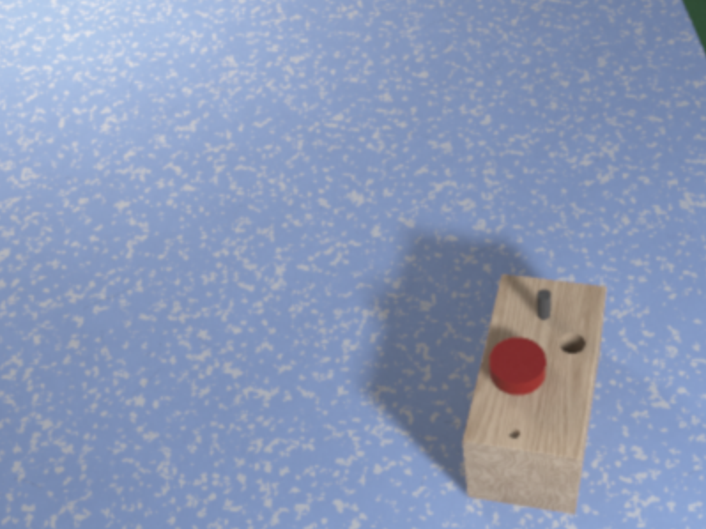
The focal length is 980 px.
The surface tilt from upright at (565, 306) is 90°.
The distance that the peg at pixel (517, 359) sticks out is 0.5 in.
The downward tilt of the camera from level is 48°.
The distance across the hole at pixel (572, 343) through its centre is 0.6 in.
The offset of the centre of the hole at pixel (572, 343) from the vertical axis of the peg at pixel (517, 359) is 1.4 in.
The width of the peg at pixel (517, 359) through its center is 1.2 in.
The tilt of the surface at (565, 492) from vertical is 0°.
